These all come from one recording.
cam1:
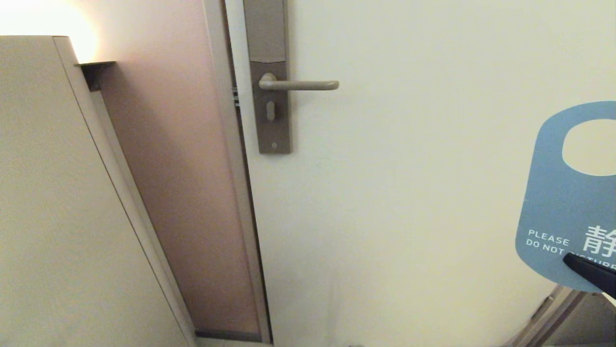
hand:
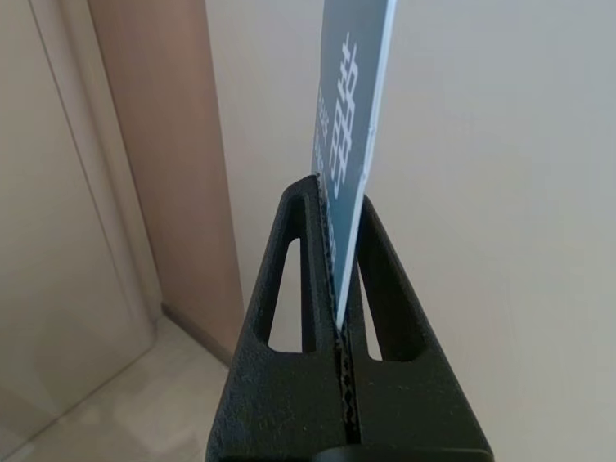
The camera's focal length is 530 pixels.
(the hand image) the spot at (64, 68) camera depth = 76.4cm
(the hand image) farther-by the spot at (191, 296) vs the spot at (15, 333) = 23.4cm
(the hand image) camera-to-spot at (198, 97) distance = 69.0cm
